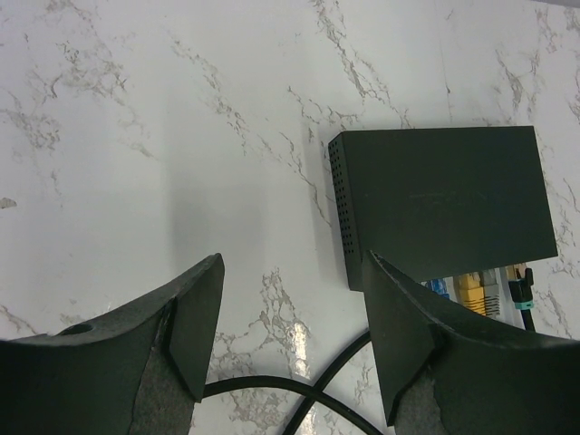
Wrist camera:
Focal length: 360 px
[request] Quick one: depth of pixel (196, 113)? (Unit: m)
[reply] 0.221
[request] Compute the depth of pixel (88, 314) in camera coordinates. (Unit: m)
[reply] 0.191
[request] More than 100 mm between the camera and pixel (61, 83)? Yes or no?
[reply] Yes
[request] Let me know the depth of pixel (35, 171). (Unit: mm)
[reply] 192
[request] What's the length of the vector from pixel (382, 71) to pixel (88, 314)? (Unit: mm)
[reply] 251
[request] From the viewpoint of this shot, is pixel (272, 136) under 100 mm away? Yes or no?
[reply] No
